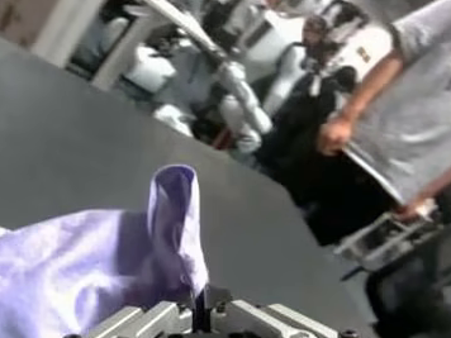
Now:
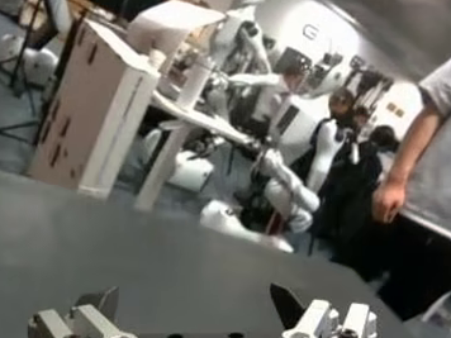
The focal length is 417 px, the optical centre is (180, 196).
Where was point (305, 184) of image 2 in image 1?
[261, 105]
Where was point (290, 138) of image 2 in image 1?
[257, 55]
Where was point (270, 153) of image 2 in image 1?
[233, 65]
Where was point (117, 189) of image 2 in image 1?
[70, 71]
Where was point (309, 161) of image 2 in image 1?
[270, 83]
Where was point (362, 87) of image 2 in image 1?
[339, 19]
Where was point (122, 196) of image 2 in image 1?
[75, 77]
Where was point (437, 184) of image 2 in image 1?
[381, 128]
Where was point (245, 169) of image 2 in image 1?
[206, 81]
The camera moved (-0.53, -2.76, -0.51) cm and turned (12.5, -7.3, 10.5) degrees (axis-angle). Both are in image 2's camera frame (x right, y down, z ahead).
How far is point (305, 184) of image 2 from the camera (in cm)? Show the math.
In image 1: (261, 105)
Lens distortion: small
With the camera's turn undone = (261, 105) rotated by (-12.5, 7.3, -10.5) degrees = (305, 178)
Parallax in y = 178 − 184 = -6 px, too small to triangulate
Estimated depth ≈ 207.0 cm
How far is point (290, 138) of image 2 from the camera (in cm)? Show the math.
In image 1: (257, 55)
Lens distortion: small
With the camera's turn undone = (257, 55) rotated by (-12.5, 7.3, -10.5) degrees = (289, 132)
Parallax in y = 132 − 138 = -6 px, too small to triangulate
Estimated depth ≈ 206.8 cm
